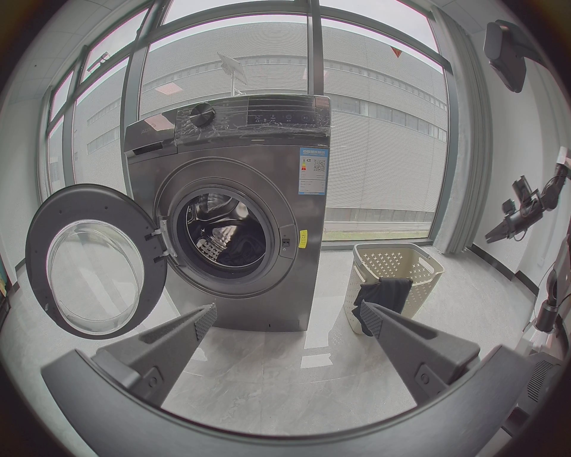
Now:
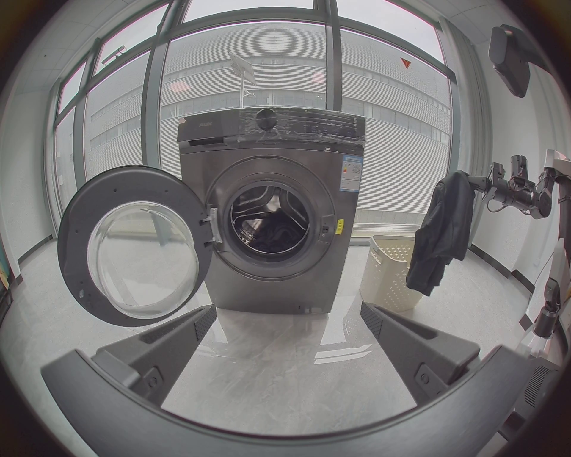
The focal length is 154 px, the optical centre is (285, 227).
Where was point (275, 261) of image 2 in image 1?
[235, 276]
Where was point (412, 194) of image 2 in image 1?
[408, 193]
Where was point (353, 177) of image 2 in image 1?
[316, 175]
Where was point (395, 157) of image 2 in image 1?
[388, 153]
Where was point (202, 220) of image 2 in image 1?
[150, 234]
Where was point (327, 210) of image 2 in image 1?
[285, 219]
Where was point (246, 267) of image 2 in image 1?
[205, 282]
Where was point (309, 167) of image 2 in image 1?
[256, 167]
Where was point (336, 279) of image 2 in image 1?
[307, 297]
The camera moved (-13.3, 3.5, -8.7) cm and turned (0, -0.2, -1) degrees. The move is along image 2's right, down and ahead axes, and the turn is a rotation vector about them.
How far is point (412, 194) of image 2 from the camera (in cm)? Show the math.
Same point in image 1: (408, 193)
Lens distortion: too large to triangulate
Estimated depth ≈ 124.8 cm
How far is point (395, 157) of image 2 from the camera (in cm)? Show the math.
Same point in image 1: (388, 153)
Lens distortion: too large to triangulate
Estimated depth ≈ 110.9 cm
